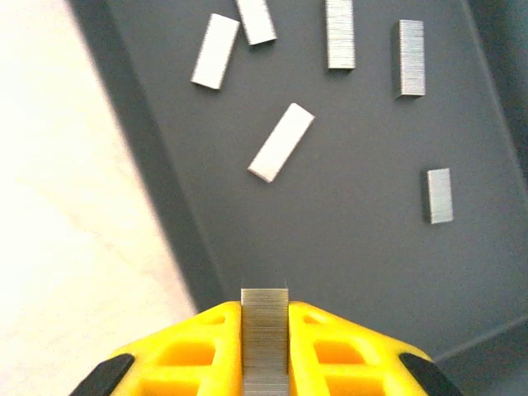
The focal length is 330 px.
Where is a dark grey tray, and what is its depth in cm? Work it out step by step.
Location: (338, 226)
Endpoints: (145, 178), (521, 178)
Size in the image = 521 - 145 = 376 px
Actual size ≈ 18.8 cm
Distance = focal length · actual size / size in the image = 330 · 18.8 / 376 = 16.5 cm
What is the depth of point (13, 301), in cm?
14.9
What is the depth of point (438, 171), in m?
0.160
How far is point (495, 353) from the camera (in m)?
0.166
